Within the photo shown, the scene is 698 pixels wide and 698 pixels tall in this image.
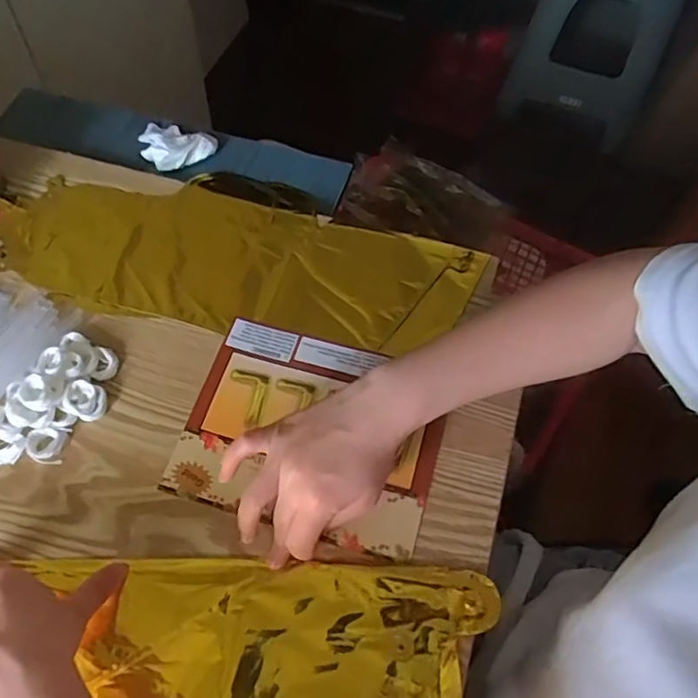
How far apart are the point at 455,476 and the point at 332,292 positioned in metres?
0.20

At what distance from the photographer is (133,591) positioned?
39.9 cm

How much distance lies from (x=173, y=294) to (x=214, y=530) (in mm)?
220

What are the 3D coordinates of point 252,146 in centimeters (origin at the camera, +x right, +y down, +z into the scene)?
(-10.6, -21.9, 65.9)

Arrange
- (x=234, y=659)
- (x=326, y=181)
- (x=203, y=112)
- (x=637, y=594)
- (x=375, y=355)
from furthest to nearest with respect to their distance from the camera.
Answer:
(x=203, y=112), (x=326, y=181), (x=375, y=355), (x=234, y=659), (x=637, y=594)

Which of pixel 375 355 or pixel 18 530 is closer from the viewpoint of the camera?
pixel 18 530

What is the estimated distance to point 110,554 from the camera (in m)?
0.41

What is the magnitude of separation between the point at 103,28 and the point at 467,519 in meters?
1.50

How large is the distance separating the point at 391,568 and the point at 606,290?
23.4cm

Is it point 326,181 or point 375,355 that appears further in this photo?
point 326,181

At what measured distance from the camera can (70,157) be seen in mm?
618

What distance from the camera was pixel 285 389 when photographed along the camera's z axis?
0.49 meters

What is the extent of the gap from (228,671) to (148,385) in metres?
0.23

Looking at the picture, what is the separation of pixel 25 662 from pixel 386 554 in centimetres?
23.5

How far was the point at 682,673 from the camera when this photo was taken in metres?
0.24

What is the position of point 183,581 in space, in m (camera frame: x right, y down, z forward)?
(-0.116, 0.164, 0.404)

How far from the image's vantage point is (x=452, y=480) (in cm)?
45.5

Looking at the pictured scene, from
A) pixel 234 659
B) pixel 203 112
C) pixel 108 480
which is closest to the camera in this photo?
pixel 234 659

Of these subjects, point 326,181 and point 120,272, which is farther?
point 326,181

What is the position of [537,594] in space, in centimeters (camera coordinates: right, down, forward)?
(16.2, 21.4, 52.0)

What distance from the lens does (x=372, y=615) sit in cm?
39.9

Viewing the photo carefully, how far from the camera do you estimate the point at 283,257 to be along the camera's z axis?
0.55m

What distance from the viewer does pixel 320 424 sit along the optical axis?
1.278ft
